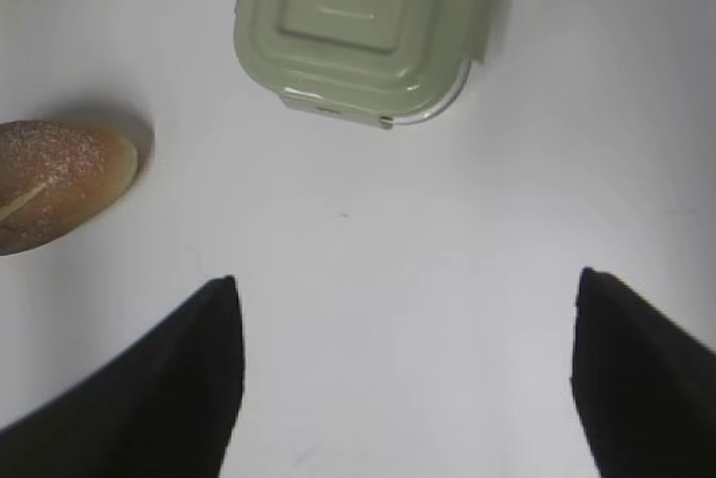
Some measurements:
sideways move needed to align with the bread located at (51, 174)? (in centimetres) No need to be exact. Reply in plain English.
Answer:
Just about 16 cm to the left.
What's the camera depth reading for the bread located at (51, 174)? (in centimetres) No need to be exact. Reply in plain English.
Answer:
Around 31 cm.
